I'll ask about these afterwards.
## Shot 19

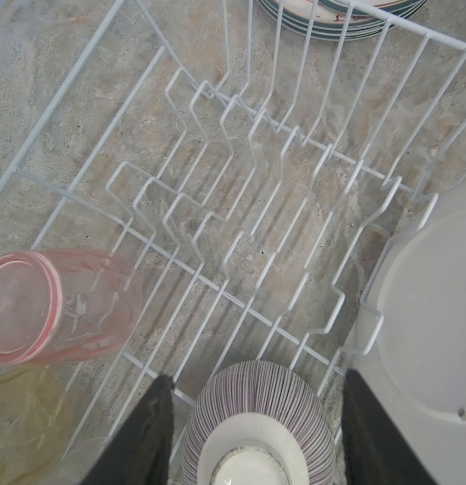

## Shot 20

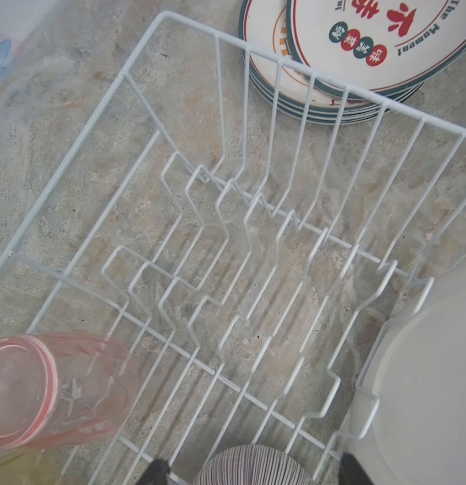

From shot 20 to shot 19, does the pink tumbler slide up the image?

Yes

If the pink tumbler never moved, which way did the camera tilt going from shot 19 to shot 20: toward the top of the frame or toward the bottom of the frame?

Toward the top of the frame

